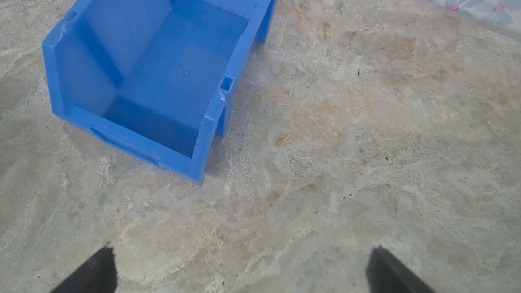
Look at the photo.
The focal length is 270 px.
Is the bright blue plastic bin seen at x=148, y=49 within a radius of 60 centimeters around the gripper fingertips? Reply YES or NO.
YES
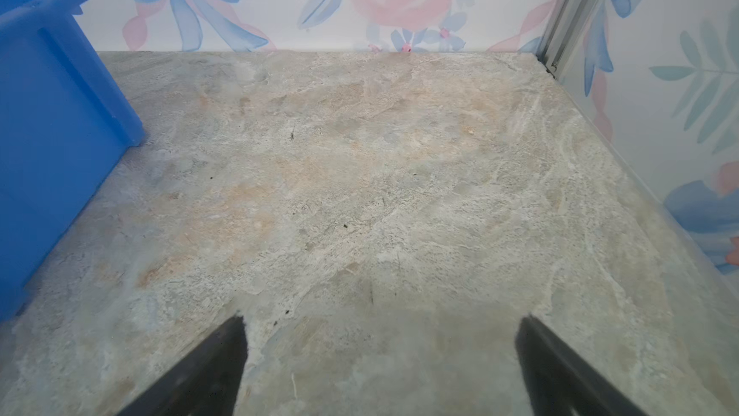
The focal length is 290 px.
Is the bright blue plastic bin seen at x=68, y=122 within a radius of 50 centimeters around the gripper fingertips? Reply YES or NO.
YES
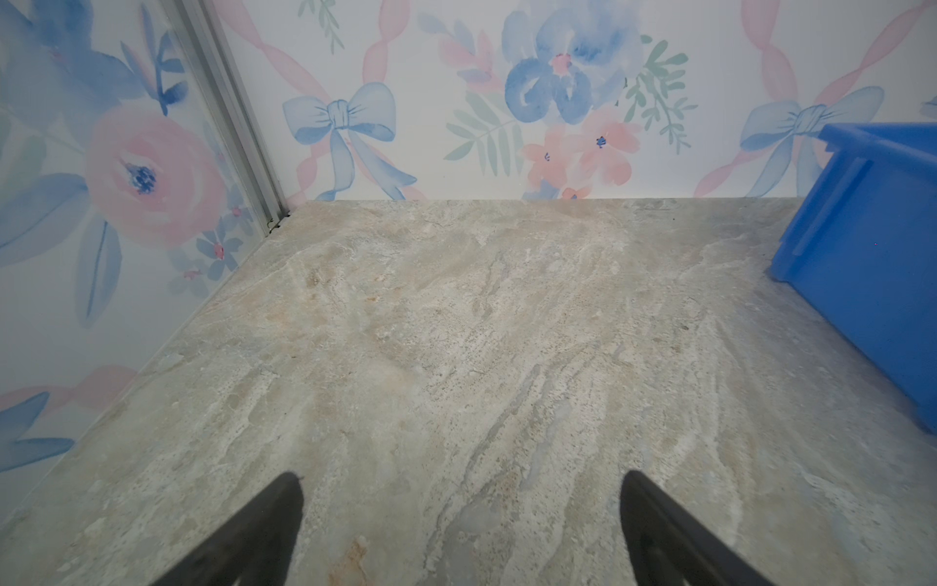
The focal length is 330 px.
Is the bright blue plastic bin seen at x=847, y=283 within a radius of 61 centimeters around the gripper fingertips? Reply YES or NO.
YES
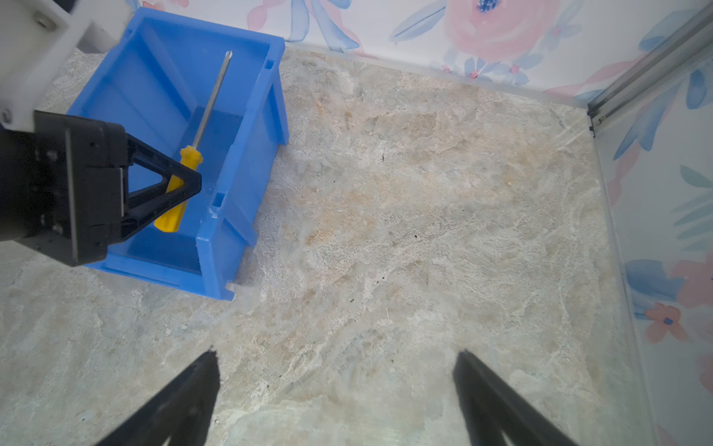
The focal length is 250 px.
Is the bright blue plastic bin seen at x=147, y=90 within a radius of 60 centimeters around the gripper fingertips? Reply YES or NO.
YES
